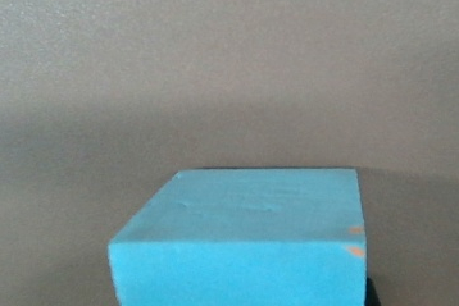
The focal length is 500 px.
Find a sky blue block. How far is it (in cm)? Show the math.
Location: (237, 268)
Edges: (119, 298), (363, 298)
Size in pixels = 363 − 119 = 244 px
Actual size ≈ 5.9 cm
Distance = focal length × actual size ÷ size in pixels = 500 × 5.9 ÷ 244 = 12.1 cm
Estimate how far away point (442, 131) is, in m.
0.17
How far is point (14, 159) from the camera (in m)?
0.18
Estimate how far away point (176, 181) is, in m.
0.16
